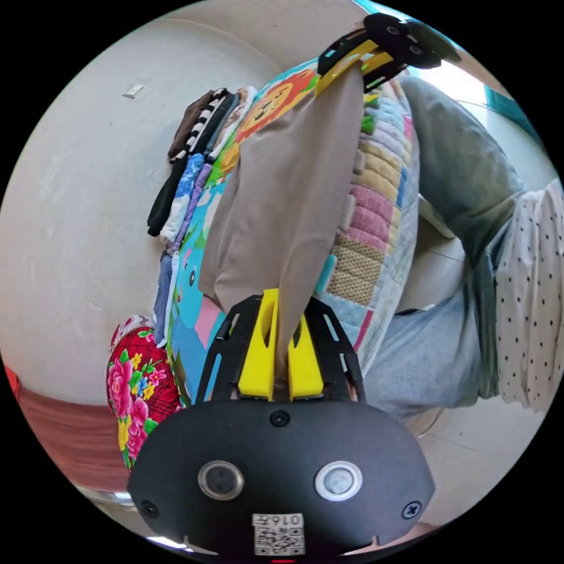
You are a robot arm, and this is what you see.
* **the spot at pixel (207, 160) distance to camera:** 593 millimetres
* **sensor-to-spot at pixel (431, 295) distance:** 577 millimetres
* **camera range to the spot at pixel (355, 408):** 47 millimetres
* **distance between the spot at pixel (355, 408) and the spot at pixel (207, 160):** 932 millimetres
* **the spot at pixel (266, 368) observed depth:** 68 millimetres
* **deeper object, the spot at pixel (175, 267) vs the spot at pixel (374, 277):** the spot at pixel (175, 267)
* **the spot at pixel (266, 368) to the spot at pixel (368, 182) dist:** 270 millimetres
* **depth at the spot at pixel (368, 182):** 200 millimetres
